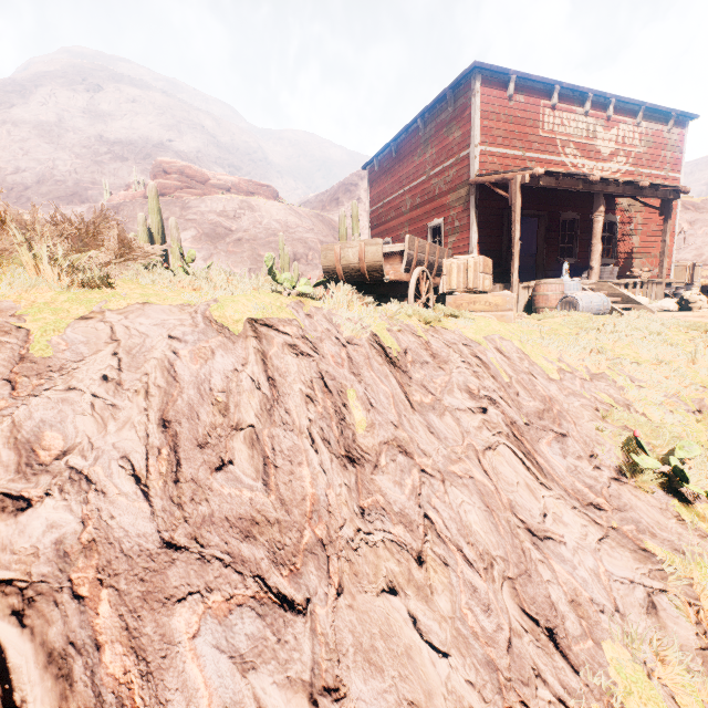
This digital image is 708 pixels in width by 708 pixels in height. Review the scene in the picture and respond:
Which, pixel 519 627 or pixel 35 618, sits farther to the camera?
pixel 519 627

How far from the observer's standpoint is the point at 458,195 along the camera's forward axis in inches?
449

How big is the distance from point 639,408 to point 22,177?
295 feet

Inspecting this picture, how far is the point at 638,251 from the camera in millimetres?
13695

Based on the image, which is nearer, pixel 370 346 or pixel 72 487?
pixel 72 487

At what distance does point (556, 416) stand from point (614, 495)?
83cm

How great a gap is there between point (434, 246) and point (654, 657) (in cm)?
632

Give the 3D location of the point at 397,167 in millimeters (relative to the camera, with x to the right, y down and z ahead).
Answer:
(1838, -7841, 14891)

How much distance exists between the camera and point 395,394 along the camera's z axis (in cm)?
280

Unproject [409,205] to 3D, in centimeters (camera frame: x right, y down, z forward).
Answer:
(225, -599, 1424)

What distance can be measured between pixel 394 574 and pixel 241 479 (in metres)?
0.93

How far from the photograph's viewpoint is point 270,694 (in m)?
1.22

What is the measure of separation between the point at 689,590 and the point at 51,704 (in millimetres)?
3464

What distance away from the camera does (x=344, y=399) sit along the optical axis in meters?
2.42

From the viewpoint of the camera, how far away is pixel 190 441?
5.29ft

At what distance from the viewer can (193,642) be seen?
3.92 ft

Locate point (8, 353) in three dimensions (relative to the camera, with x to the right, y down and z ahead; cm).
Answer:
(-157, 0, 160)

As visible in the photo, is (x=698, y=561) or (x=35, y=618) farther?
(x=698, y=561)

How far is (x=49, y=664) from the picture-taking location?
987 mm

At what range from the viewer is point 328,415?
7.45 ft

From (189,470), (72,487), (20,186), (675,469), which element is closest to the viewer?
(72,487)

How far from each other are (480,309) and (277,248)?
34243mm

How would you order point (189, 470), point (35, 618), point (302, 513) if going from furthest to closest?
point (302, 513)
point (189, 470)
point (35, 618)
